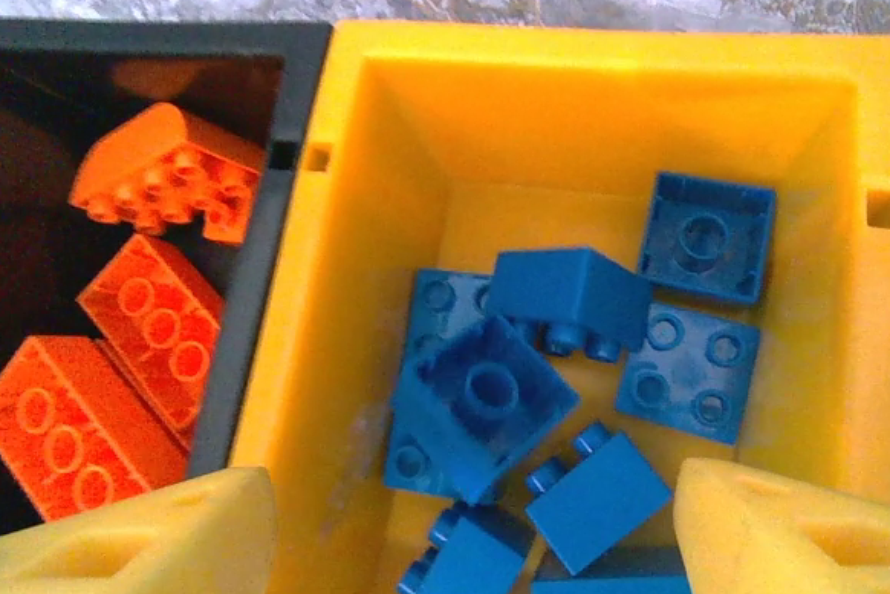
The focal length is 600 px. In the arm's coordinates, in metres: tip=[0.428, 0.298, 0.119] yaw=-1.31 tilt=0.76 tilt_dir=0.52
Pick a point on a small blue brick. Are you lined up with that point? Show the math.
Small blue brick: pixel (591, 505)
Going straight down, the gripper lands at: (535, 470)
Offset right in the picture ≈ 0.014 m
Offset up in the picture ≈ -0.008 m
Picture right, in the arm's axes = (cos(yaw), sin(yaw)) = (cos(-1.31), sin(-1.31)) = (0.258, -0.966)
Picture up, in the arm's axes = (-sin(yaw), cos(yaw)) = (0.966, 0.258)
Move = offset right · picture right + offset up · picture up = 0.014 · (0.258, -0.966) + (-0.008) · (0.966, 0.258) = (-0.004, -0.016) m
Target = tip + move = (0.428, 0.298) + (-0.004, -0.016) = (0.424, 0.282) m
Length of the move = √((-0.004)² + (-0.016)²) = 0.016 m
Lined up (within 0.02 m)? 0.016 < 0.02, so yes
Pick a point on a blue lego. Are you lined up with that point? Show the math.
Blue lego: pixel (708, 227)
Going straight down, the gripper lands at: (535, 470)
Offset right in the picture ≈ 0.051 m
Offset up in the picture ≈ 0.062 m
Picture right, in the arm's axes = (cos(yaw), sin(yaw)) = (cos(-1.31), sin(-1.31)) = (0.258, -0.966)
Picture up, in the arm's axes = (-sin(yaw), cos(yaw)) = (0.966, 0.258)
Move = offset right · picture right + offset up · picture up = 0.051 · (0.258, -0.966) + 0.062 · (0.966, 0.258) = (0.073, -0.033) m
Target = tip + move = (0.428, 0.298) + (0.073, -0.033) = (0.501, 0.265) m
Length of the move = √(0.073² + (-0.033)²) = 0.080 m
Lined up (within 0.02 m)? 0.080 ≥ 0.02, so no
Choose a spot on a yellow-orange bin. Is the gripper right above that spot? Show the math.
Yellow-orange bin: pixel (464, 143)
Going straight down, the gripper lands at: (535, 470)
Offset right in the picture ≈ -0.012 m
Offset up in the picture ≈ 0.086 m
Picture right, in the arm's axes = (cos(yaw), sin(yaw)) = (cos(-1.31), sin(-1.31)) = (0.258, -0.966)
Picture up, in the arm's axes = (-sin(yaw), cos(yaw)) = (0.966, 0.258)
Move = offset right · picture right + offset up · picture up = -0.012 · (0.258, -0.966) + 0.086 · (0.966, 0.258) = (0.080, 0.034) m
Target = tip + move = (0.428, 0.298) + (0.080, 0.034) = (0.508, 0.332) m
Length of the move = √(0.080² + 0.034²) = 0.087 m
Lined up (within 0.02 m)? 0.087 ≥ 0.02, so no
